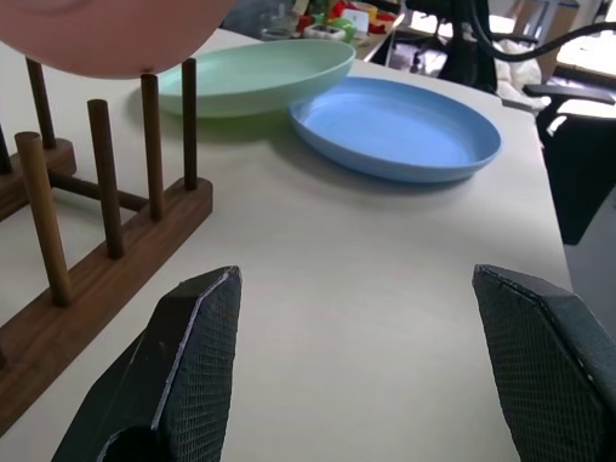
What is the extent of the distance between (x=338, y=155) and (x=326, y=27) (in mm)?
908

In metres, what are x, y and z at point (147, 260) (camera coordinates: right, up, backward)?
(-0.086, -0.016, -0.258)

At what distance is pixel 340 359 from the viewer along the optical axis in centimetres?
23.7

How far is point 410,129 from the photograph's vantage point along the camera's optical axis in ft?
1.593

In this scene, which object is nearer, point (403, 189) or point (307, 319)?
point (307, 319)

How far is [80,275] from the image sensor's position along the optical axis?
234 mm

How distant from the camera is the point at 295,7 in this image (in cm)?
124.9

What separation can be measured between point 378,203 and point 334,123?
5.19 inches

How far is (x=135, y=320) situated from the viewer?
239mm

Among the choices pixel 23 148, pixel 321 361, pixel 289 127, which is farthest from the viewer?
pixel 289 127

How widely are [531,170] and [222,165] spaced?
0.291 metres

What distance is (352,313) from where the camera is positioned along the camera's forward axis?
26.5cm

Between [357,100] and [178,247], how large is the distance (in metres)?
0.307

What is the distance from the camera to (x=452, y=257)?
0.321 meters

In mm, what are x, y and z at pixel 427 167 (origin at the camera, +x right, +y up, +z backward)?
(94, 49, -376)

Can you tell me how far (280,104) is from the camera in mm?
399

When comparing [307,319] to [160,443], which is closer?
[160,443]

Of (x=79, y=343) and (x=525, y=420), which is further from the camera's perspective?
(x=79, y=343)

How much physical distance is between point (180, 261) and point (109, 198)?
2.49 inches

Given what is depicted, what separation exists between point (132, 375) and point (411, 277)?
0.815 feet

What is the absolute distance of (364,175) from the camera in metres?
0.398

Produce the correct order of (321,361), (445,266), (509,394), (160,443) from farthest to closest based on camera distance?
1. (445,266)
2. (321,361)
3. (509,394)
4. (160,443)

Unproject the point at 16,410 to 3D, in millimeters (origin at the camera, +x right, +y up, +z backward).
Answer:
(-116, -71, -187)
